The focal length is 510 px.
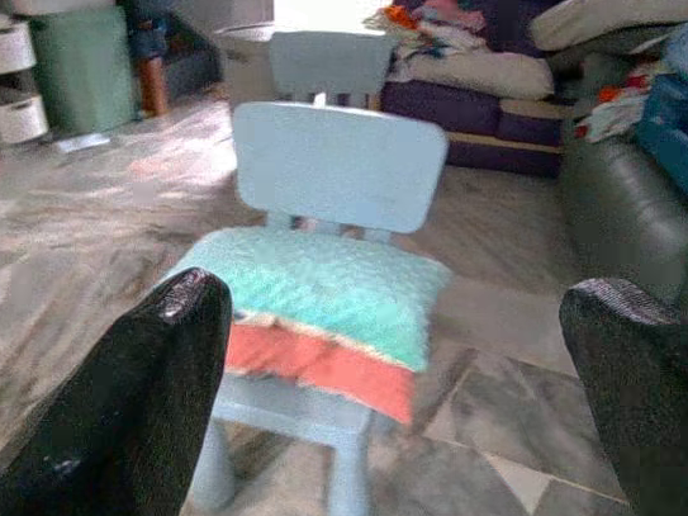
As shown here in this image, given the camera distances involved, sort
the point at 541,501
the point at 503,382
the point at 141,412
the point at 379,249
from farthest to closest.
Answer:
the point at 503,382, the point at 541,501, the point at 379,249, the point at 141,412

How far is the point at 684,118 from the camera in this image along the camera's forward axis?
1.153m

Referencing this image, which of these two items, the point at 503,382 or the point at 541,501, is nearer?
the point at 541,501

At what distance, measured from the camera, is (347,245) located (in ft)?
2.834

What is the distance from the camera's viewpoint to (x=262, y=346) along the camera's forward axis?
2.605 feet

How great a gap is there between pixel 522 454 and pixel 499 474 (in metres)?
0.080

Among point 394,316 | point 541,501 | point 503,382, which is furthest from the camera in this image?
point 503,382

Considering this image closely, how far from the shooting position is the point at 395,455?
1.079 m

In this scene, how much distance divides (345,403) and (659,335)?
75.2 centimetres

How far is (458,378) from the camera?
50.11 inches

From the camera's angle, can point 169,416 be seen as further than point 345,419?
No

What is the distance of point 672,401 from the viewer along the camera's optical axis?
2.67 inches

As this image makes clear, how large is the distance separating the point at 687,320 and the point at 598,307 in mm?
13

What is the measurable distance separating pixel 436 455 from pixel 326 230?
1.748ft

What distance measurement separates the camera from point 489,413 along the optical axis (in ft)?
3.872

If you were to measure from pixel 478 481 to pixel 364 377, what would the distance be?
1.485ft

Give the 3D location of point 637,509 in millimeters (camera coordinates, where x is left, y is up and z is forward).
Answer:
(-45, -39, 78)

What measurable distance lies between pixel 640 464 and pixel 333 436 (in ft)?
2.439

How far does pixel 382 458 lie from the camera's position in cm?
107.2

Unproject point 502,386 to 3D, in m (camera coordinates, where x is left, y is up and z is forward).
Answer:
(-0.385, -0.312, 1.254)

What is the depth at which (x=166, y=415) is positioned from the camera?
0.071m

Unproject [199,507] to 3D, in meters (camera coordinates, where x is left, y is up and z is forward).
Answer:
(0.265, -0.456, 0.949)

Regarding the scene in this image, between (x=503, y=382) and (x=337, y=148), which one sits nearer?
(x=337, y=148)
